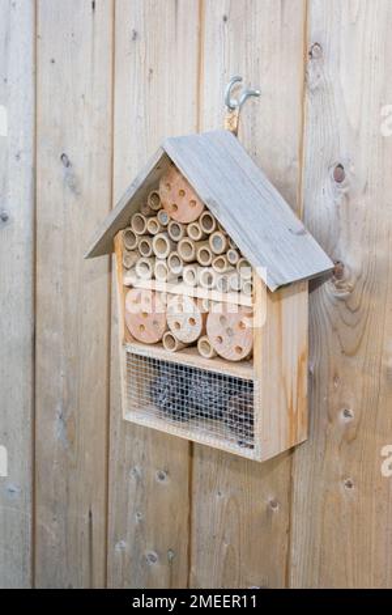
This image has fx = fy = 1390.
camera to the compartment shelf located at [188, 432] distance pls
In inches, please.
48.8 in.
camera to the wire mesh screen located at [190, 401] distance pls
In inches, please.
49.1 in.
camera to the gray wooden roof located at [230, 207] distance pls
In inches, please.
45.3 in.
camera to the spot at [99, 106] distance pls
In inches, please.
54.6 in.
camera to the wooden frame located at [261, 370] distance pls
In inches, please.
46.0 in.
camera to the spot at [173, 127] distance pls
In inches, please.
52.1 in.
